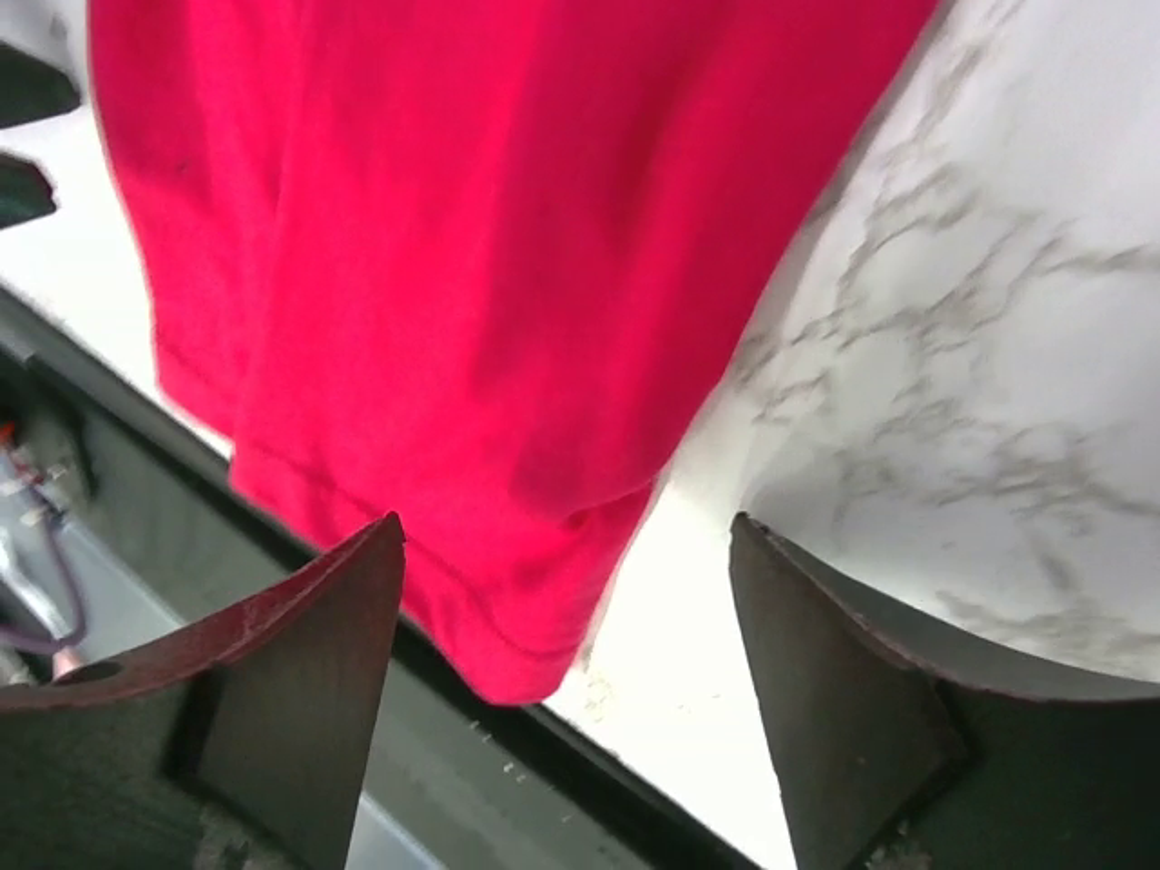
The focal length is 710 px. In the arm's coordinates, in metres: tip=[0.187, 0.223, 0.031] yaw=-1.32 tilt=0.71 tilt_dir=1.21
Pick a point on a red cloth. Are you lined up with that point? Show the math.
Red cloth: pixel (464, 243)
Spot straight below the gripper: (601, 507)
Offset right in the picture ~ -0.037 m
Offset up in the picture ~ 0.054 m
Picture right, in the arm's axes = (cos(yaw), sin(yaw)) = (cos(-1.32), sin(-1.32)) = (0.248, -0.969)
Picture up, in the arm's axes = (-sin(yaw), cos(yaw)) = (0.969, 0.248)
Move = offset right * picture right + offset up * picture up = -0.037 * (0.248, -0.969) + 0.054 * (0.969, 0.248) = (0.043, 0.049) m
Goal = tip + move = (0.187, 0.223) + (0.043, 0.049) = (0.230, 0.272) m
Distance to move = sqrt(0.043**2 + 0.049**2) = 0.065 m
Lined up (within 0.02 m)? 0.065 >= 0.02, so no
